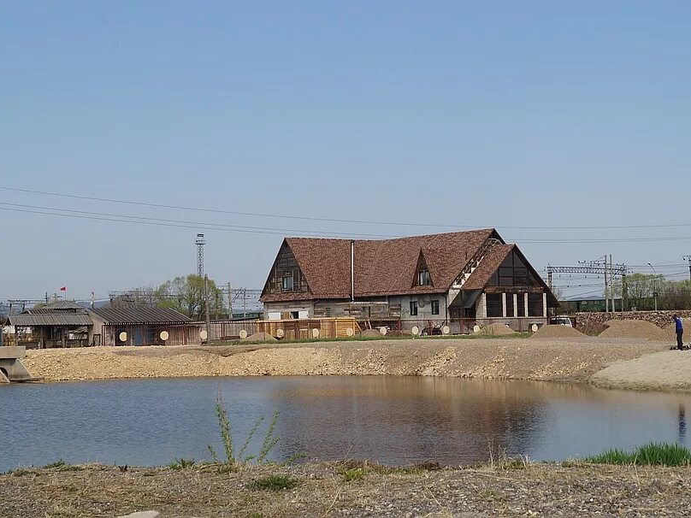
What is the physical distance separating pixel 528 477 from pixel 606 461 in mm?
3239

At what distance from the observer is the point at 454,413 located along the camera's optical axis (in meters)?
28.3

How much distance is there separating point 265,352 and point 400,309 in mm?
21889

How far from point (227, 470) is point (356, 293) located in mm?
58621

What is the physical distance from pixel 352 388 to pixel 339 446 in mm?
17336

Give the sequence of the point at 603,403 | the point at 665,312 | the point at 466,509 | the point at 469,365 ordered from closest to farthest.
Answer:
1. the point at 466,509
2. the point at 603,403
3. the point at 469,365
4. the point at 665,312

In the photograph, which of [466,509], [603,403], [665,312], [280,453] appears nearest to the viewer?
[466,509]

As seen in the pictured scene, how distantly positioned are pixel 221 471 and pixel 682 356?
27205 mm

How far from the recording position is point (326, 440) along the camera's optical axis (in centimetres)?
2283

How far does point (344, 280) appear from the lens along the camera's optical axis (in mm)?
74520

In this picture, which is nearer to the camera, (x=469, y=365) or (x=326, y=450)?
(x=326, y=450)

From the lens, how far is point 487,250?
6986 cm

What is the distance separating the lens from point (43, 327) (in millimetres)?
65138

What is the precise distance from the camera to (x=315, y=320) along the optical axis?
6298 centimetres

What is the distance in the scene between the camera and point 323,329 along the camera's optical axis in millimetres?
63137

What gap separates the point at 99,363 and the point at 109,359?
590 millimetres

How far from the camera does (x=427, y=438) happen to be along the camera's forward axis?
2258 centimetres

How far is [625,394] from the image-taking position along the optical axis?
108ft

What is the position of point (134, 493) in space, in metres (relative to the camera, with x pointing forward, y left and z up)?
(12.86, 3.04, -3.39)

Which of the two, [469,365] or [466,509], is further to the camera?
[469,365]

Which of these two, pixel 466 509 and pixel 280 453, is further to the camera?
pixel 280 453

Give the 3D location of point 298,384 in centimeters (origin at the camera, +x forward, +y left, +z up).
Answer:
(4199, 225, -597)

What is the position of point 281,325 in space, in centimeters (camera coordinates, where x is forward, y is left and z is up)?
(6265, 451, -471)
